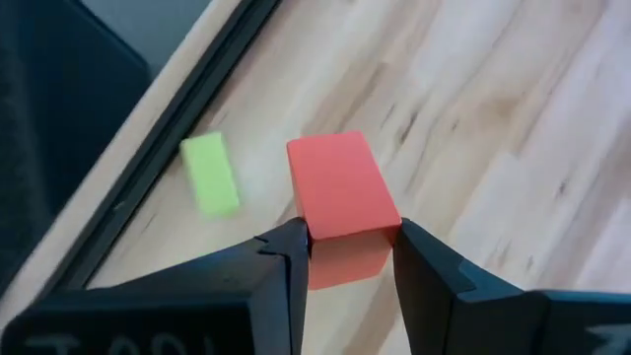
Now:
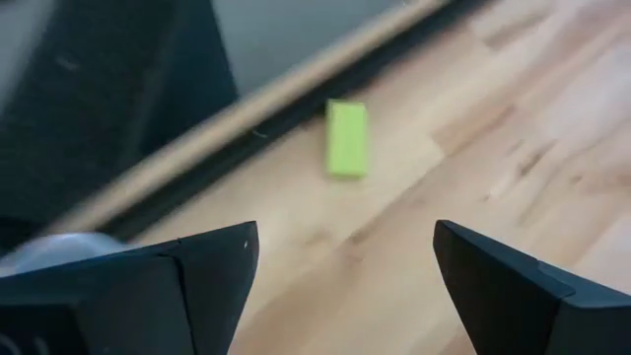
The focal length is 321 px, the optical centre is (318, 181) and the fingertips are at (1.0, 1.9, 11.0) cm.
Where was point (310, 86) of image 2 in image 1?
[159, 124]
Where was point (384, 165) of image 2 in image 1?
[259, 184]
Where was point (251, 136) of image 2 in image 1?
[112, 213]
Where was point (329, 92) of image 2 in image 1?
[180, 121]
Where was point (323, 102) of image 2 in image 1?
[176, 144]
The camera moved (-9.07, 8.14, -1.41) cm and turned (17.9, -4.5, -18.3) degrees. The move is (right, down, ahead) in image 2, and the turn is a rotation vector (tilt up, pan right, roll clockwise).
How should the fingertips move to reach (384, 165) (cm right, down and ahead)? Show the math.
Same point in image 1: (259, 184)
Lens distortion: small
Corrected for the turn = (259, 184) rotated by (-17.9, 4.5, 18.3) degrees = (268, 270)
Disparity in x = 268 - 384 = -116 px
Pixels from centre = 268 - 318 = -50 px
Depth = (focal length * move right - pixels from centre * move ahead) / disparity = (321 * (-9.07) - (-50) * (-1.41)) / (-116) = (-2911.47 - 70.5) / (-116) = -2981.97 / (-116) = 25.7 cm
Right of the camera = (x - centre x) * depth / focal length = (384 - 318) * 25.7 / 321 = 5.3 cm
Down from the camera = (y - centre y) * depth / focal length = (165 - 181) * 25.7 / 321 = -1.3 cm
Offset = (right, down, depth) - fingertips = (5.3, -1.3, 25.7) - (1.0, 1.9, 11.0) = (4.3, -3.2, 14.7) cm
Is that point where the fingertips would close? no
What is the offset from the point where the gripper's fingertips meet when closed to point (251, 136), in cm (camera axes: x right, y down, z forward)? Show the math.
Same point in image 1: (112, 213)
Lens distortion: small
Corrected for the turn = (112, 213) rotated by (-17.9, 4.5, 18.3) degrees = (121, 250)
Disparity in x = 121 - 251 = -130 px
Pixels from centre = 121 - 318 = -197 px
Depth = (focal length * move right - pixels from centre * move ahead) / disparity = (321 * (-9.07) - (-197) * (-1.41)) / (-130) = (-2911.47 - 277.77) / (-130) = -3189.24 / (-130) = 24.5 cm
Right of the camera = (x - centre x) * depth / focal length = (251 - 318) * 24.5 / 321 = -5.1 cm
Down from the camera = (y - centre y) * depth / focal length = (136 - 181) * 24.5 / 321 = -3.4 cm
Offset = (right, down, depth) - fingertips = (-5.1, -3.4, 24.5) - (1.0, 1.9, 11.0) = (-6.1, -5.3, 13.5) cm
Is that point where the fingertips would close? no
